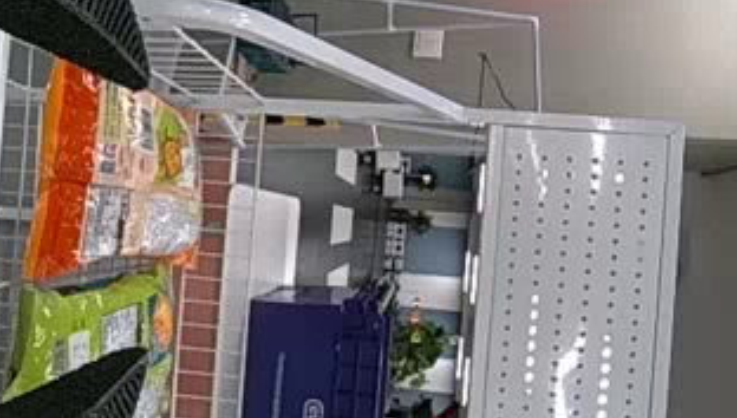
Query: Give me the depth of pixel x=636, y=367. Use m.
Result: About 0.53 metres
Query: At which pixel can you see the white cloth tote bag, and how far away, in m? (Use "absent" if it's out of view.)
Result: absent
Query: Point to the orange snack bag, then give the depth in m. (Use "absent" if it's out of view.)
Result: x=69, y=220, 0.35 metres
